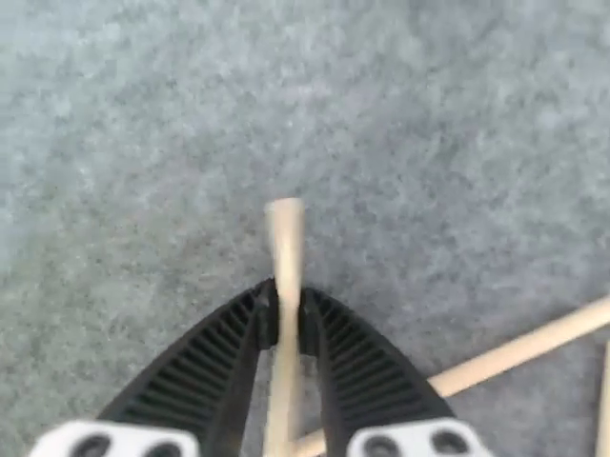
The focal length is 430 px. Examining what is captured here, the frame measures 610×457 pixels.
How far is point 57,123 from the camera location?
5.35 inches

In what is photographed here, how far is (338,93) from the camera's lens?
12.4 cm

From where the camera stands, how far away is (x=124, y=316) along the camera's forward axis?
133 millimetres

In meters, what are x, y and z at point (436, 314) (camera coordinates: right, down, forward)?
(0.033, 0.023, 0.117)

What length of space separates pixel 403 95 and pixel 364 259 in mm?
48

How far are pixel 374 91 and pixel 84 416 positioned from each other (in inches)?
5.21

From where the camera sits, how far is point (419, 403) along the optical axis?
0.284ft

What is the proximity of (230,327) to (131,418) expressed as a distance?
0.110 ft

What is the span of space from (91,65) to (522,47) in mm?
127

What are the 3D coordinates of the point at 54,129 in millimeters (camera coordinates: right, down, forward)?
(-82, -31, 136)

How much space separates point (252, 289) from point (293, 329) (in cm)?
1.6

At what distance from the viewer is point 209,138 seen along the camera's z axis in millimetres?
130

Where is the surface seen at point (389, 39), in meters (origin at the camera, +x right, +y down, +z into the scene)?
(0.021, -0.053, 0.121)

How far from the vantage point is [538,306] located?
0.114 metres

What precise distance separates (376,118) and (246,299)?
6.3cm

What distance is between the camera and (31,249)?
0.446 ft

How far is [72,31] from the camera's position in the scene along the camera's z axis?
136 mm

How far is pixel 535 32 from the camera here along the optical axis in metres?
0.115
